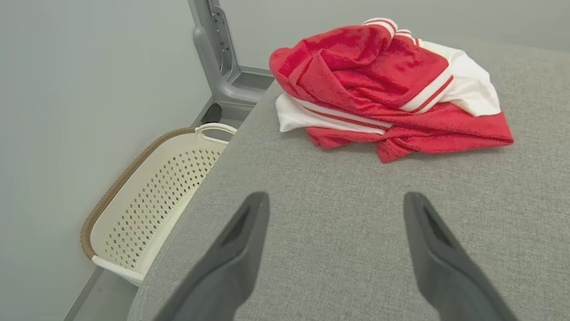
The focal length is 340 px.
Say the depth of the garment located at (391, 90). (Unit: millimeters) approx. 301 millimeters
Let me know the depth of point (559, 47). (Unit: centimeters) approx. 63.3 centimeters
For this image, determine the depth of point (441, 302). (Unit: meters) approx. 0.072 meters
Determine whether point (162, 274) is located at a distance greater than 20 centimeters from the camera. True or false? true
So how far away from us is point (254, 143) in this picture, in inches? approx. 14.0 inches
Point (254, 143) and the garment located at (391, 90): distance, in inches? approx. 5.7 inches
